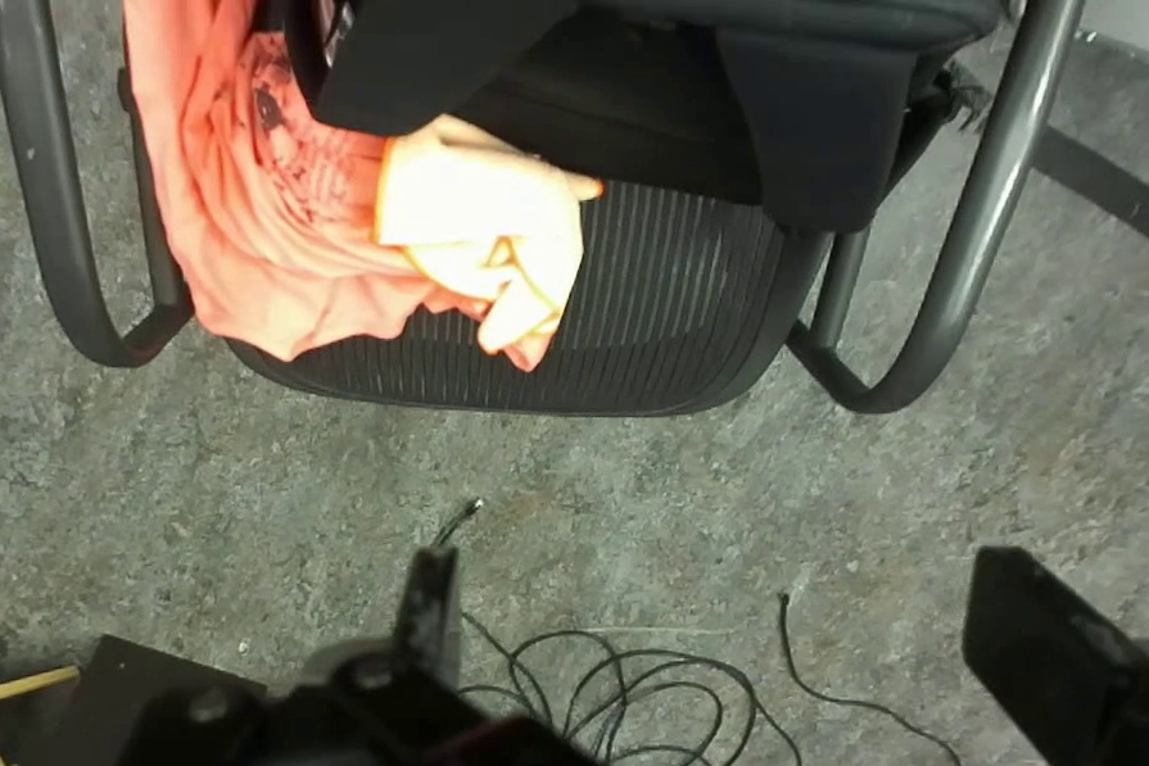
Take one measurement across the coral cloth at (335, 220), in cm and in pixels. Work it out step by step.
True size ≈ 34.1 cm
Edge pixels: (140, 116), (548, 335)
Size in pixels = √((548 − 140)² + (335 − 116)²) = 463 px
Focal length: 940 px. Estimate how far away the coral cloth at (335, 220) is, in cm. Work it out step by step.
Distance from the camera = focal length × true size / size in pixels = 940 × 34.1 / 463 = 69.2 cm
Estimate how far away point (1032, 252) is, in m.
1.28
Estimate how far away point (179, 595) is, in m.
1.61
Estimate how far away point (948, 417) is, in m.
1.42
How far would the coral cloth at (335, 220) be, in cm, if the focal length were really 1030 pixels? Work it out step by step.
Distance from the camera = focal length × true size / size in pixels = 1030 × 34.1 / 463 = 75.9 cm
